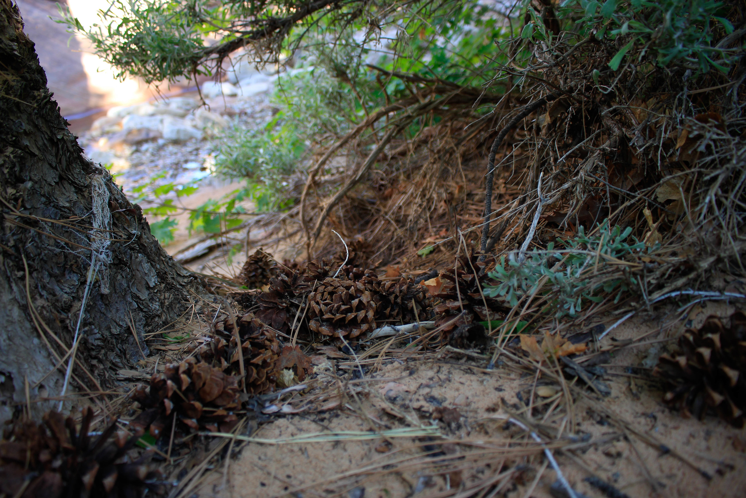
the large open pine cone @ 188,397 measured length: 9.3 cm.
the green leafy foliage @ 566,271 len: 15.3 cm.
